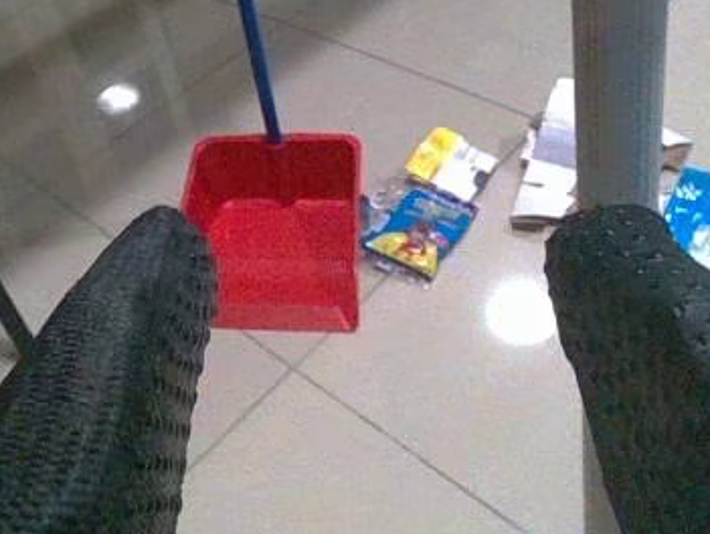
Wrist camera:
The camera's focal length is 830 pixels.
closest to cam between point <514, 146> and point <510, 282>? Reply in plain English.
I'd say point <510, 282>.

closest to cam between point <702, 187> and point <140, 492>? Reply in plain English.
I'd say point <140, 492>.

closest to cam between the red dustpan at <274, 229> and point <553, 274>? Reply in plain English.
I'd say point <553, 274>.

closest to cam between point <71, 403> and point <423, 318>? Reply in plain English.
I'd say point <71, 403>.

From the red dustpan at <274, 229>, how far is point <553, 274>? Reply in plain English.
They're about 1.071 metres apart.

